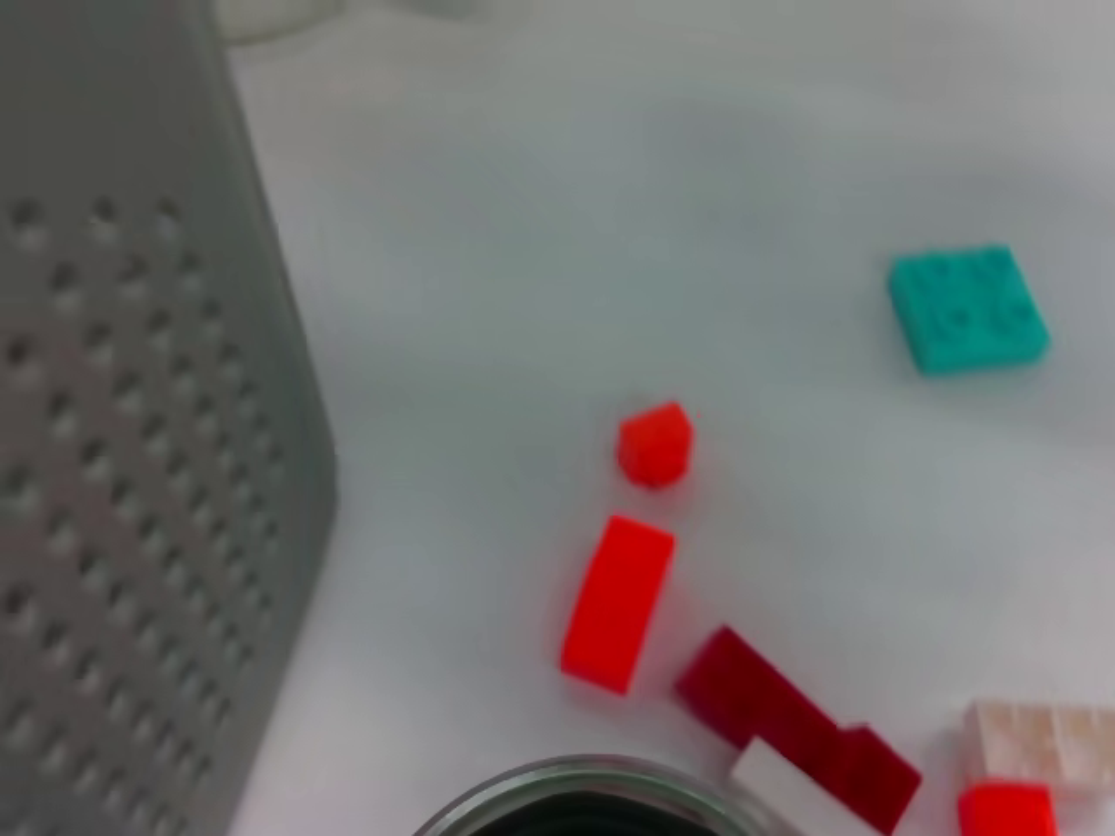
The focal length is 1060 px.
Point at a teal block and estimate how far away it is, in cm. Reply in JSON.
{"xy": [967, 309], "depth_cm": 27.2}
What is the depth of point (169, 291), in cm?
14.6
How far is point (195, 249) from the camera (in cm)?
15.2
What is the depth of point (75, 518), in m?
0.133
